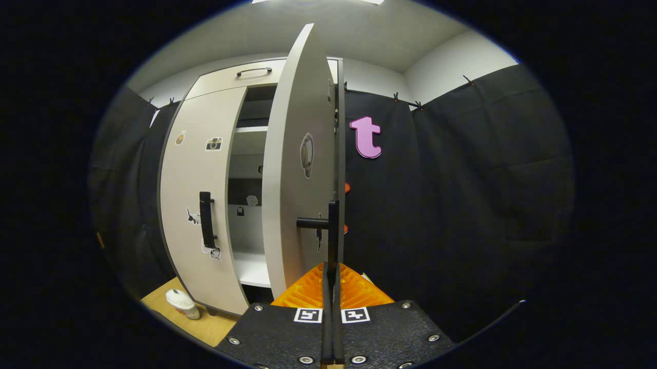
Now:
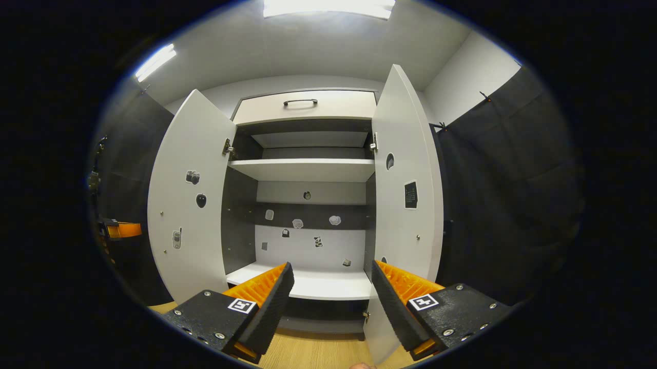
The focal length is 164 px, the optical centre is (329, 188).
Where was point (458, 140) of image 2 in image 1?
[433, 119]
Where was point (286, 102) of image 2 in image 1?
[240, 73]
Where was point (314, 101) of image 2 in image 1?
[268, 69]
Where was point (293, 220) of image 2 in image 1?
[247, 197]
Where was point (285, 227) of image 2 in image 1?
[239, 205]
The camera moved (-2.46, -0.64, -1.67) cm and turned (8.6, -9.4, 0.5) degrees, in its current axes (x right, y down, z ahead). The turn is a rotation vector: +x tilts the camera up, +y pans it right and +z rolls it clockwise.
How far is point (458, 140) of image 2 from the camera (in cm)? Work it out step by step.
Same point in image 1: (433, 119)
Lens distortion: too large to triangulate
Estimated depth ≈ 28.0 cm
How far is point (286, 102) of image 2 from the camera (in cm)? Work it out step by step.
Same point in image 1: (240, 73)
Lens distortion: too large to triangulate
Estimated depth ≈ 15.6 cm
